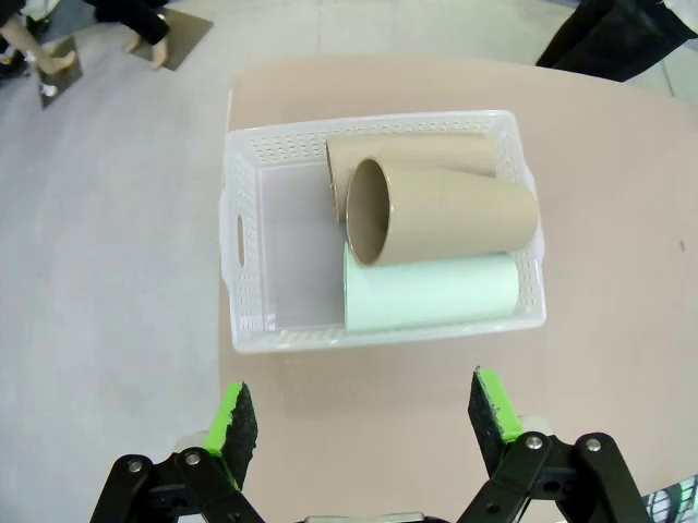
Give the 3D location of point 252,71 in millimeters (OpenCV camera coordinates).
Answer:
(-113, -253, 452)

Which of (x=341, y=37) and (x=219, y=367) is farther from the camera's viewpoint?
(x=341, y=37)

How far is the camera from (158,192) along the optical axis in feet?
4.129

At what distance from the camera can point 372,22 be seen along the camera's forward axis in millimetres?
1415

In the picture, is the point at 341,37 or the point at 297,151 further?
the point at 341,37

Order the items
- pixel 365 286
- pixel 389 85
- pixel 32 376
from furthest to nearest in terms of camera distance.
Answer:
pixel 32 376, pixel 389 85, pixel 365 286

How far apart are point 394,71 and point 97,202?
4.071ft

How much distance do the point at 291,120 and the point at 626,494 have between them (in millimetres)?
463

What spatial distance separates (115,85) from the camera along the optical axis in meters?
1.322

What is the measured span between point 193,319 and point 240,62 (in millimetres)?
981

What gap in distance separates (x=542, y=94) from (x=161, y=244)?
117.6 centimetres

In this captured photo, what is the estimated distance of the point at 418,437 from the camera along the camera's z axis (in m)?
0.406

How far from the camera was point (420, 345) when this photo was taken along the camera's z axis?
0.419 m

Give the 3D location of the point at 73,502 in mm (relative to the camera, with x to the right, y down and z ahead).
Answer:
(-1018, 887, 1064)

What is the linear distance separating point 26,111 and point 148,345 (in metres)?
1.287

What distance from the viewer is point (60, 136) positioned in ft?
4.215

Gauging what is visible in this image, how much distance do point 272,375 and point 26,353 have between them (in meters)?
1.358

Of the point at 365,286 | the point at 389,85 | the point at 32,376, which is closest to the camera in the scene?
the point at 365,286

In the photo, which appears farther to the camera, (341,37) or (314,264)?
(341,37)

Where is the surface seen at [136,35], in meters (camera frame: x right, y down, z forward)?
(-0.898, -1.033, 1.359)

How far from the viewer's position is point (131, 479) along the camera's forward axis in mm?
80

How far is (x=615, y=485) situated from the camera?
0.075 metres

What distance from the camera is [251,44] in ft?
4.503
